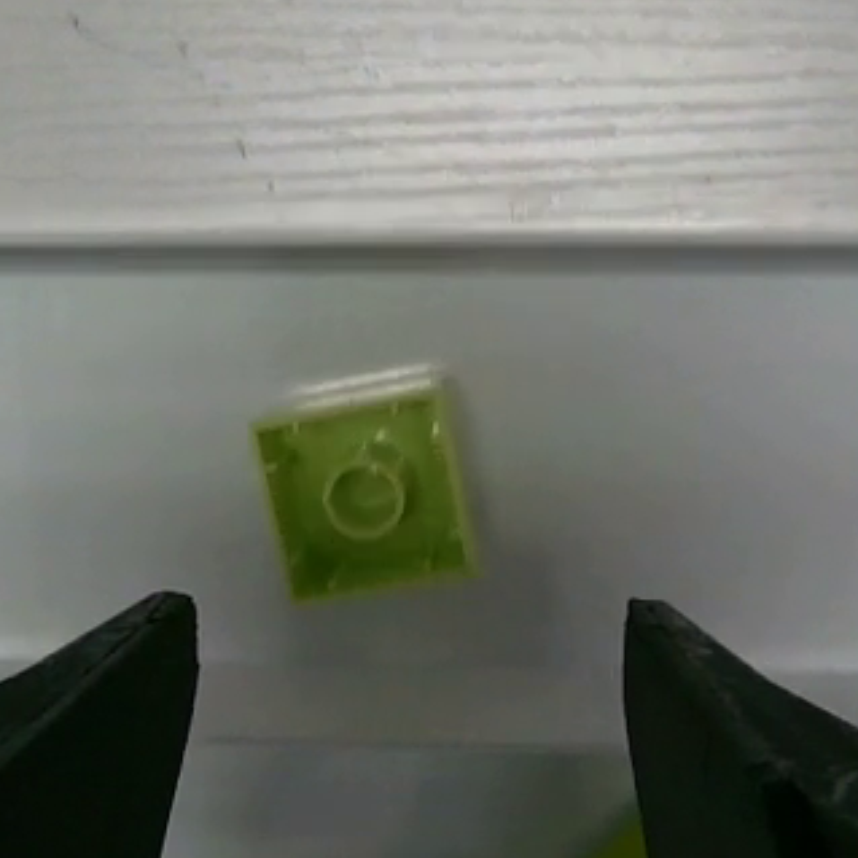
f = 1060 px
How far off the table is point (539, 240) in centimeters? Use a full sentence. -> Point (539, 240) is 0.0 cm above the table.
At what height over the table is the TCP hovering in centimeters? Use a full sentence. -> To bring its tips level with the table, the hand must descend 4.7 cm.
